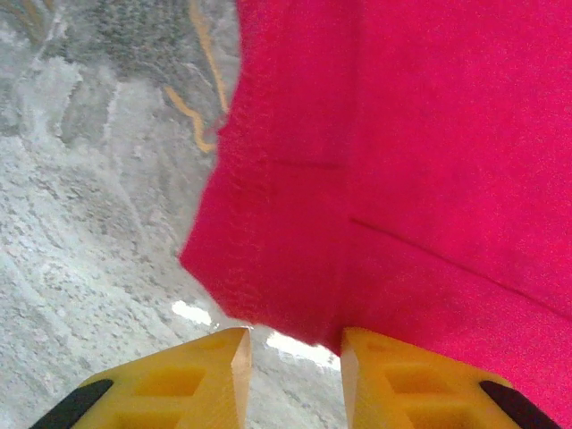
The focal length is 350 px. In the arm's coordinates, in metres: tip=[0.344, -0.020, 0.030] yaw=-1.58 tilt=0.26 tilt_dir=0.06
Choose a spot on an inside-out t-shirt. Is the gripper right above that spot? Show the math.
Inside-out t-shirt: pixel (402, 161)
Going straight down, the gripper lands at: (296, 323)
Offset right in the picture ~ 0.030 m
Offset up in the picture ~ 0.048 m
Picture right, in the arm's axes = (cos(yaw), sin(yaw)) = (cos(-1.58), sin(-1.58)) = (-0.009, -1.000)
Picture up, in the arm's axes = (-sin(yaw), cos(yaw)) = (1.000, -0.009)
Move = offset right * picture right + offset up * picture up = 0.030 * (-0.009, -1.000) + 0.048 * (1.000, -0.009) = (0.048, -0.030) m
Goal = tip + move = (0.344, -0.020) + (0.048, -0.030) = (0.392, -0.050) m
Distance to move = sqrt(0.048**2 + (-0.030)**2) = 0.057 m
Lined up (within 0.02 m)? 0.057 >= 0.02, so no
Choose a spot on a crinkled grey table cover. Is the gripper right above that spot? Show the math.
Crinkled grey table cover: pixel (89, 232)
Going straight down, the gripper lands at: (296, 323)
Offset right in the picture ~ -0.060 m
Offset up in the picture ~ 0.027 m
Picture right, in the arm's axes = (cos(yaw), sin(yaw)) = (cos(-1.58), sin(-1.58)) = (-0.009, -1.000)
Picture up, in the arm's axes = (-sin(yaw), cos(yaw)) = (1.000, -0.009)
Move = offset right * picture right + offset up * picture up = -0.060 * (-0.009, -1.000) + 0.027 * (1.000, -0.009) = (0.028, 0.060) m
Goal = tip + move = (0.344, -0.020) + (0.028, 0.060) = (0.372, 0.040) m
Distance to move = sqrt(0.028**2 + 0.060**2) = 0.066 m
Lined up (within 0.02 m)? 0.066 >= 0.02, so no
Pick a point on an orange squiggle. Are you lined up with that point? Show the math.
Orange squiggle: pixel (197, 120)
Going straight down, the gripper lands at: (296, 323)
Offset right in the picture ~ -0.026 m
Offset up in the picture ~ 0.060 m
Picture right, in the arm's axes = (cos(yaw), sin(yaw)) = (cos(-1.58), sin(-1.58)) = (-0.009, -1.000)
Picture up, in the arm's axes = (-sin(yaw), cos(yaw)) = (1.000, -0.009)
Move = offset right * picture right + offset up * picture up = -0.026 * (-0.009, -1.000) + 0.060 * (1.000, -0.009) = (0.060, 0.025) m
Goal = tip + move = (0.344, -0.020) + (0.060, 0.025) = (0.404, 0.005) m
Distance to move = sqrt(0.060**2 + 0.025**2) = 0.065 m
Lined up (within 0.02 m)? 0.065 >= 0.02, so no
